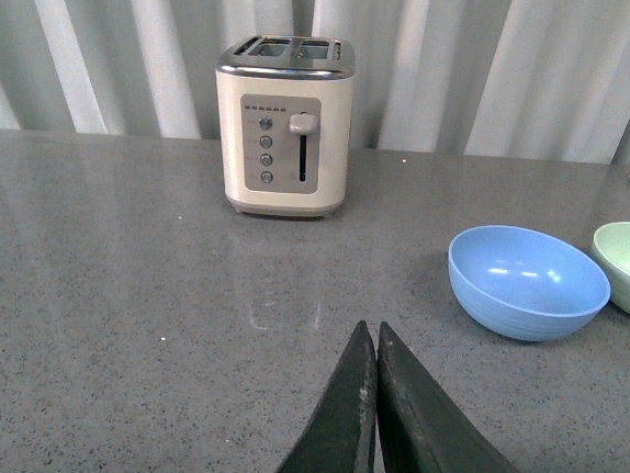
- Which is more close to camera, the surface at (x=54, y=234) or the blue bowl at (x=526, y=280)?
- The nearer one is the blue bowl at (x=526, y=280).
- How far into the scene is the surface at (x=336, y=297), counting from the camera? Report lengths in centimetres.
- Somewhere near 41.8 centimetres.
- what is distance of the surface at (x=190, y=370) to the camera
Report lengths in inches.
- The surface at (x=190, y=370) sits about 13.3 inches away.
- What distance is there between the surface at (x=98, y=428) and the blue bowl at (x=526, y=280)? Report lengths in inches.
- Roughly 15.2 inches in a straight line.
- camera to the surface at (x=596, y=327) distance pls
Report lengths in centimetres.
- Around 39.0 centimetres.
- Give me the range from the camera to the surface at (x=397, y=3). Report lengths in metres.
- Around 0.656 metres.
